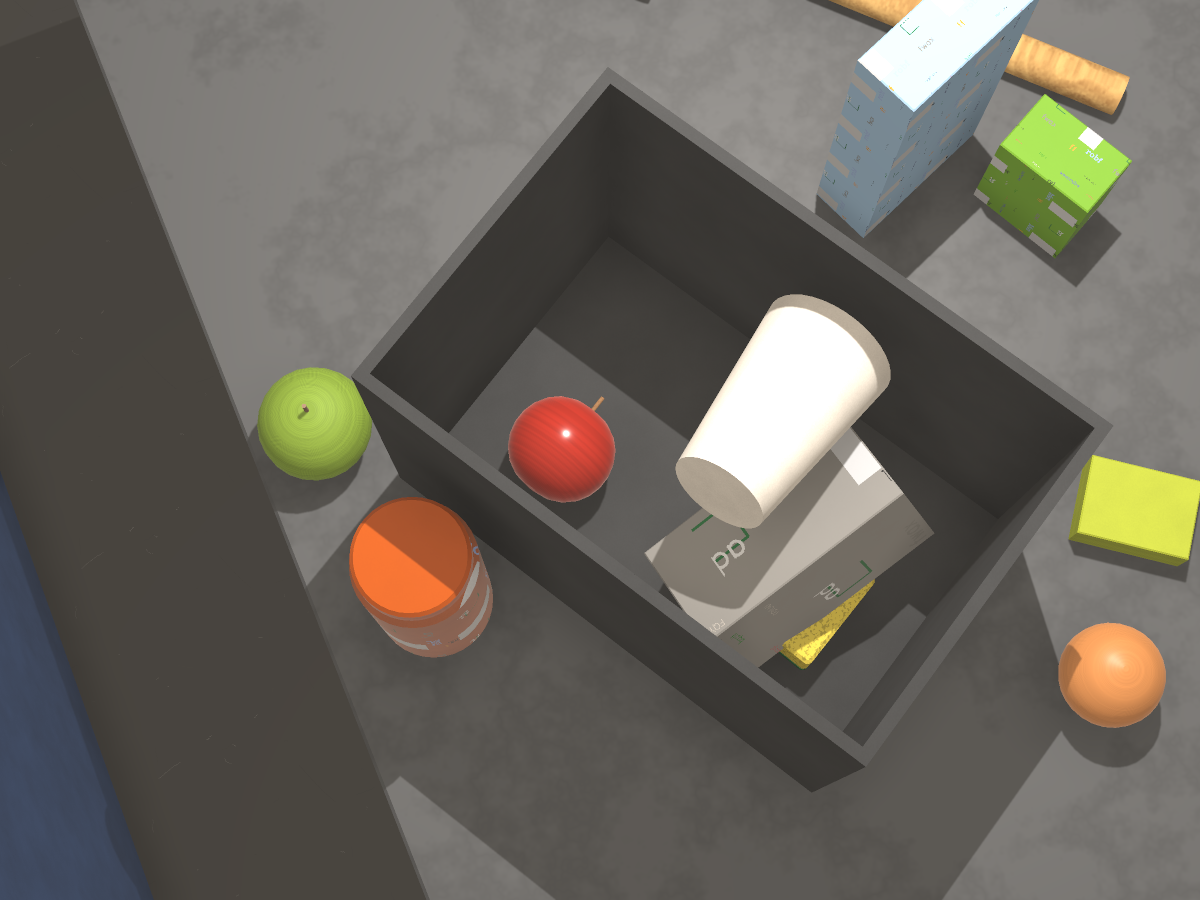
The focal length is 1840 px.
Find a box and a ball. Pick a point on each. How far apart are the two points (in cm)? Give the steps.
Box: pixel (1050, 175), depth: about 104.4 cm
Ball: pixel (1111, 675), depth: about 99.8 cm
Gap in the image plane: about 28.0 cm
Depth gap = 104.4 - 99.8 = 4.6 cm
Distance = sqrt(gap in the image plane^2 + depth gap^2) = sqrt(28.0^2 + 4.6^2) = 28.4 cm
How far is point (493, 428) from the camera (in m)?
1.087
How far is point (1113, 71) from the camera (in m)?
1.120
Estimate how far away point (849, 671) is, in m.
1.053
